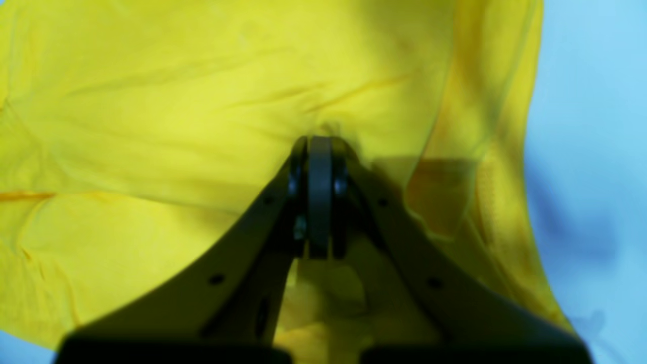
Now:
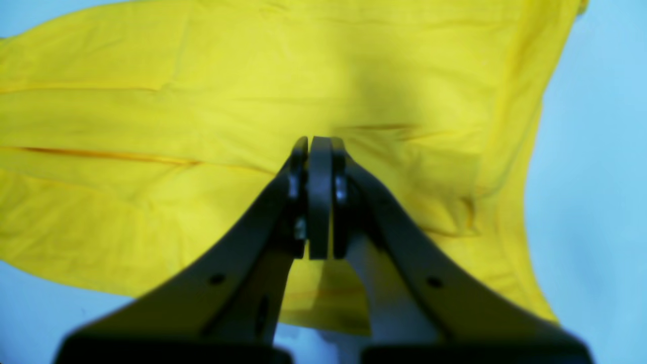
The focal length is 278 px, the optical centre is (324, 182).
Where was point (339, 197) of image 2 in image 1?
moved
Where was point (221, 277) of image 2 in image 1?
on the gripper
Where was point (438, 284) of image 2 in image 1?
on the gripper
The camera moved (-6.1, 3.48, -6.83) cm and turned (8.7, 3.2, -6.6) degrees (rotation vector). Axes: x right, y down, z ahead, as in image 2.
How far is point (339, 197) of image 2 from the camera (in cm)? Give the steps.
In image 1: it moved, so can't triangulate
Depth ~ 9.3 cm
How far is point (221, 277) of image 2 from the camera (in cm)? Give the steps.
In image 1: it moves with the camera, so can't triangulate
Depth ~ 5.9 cm
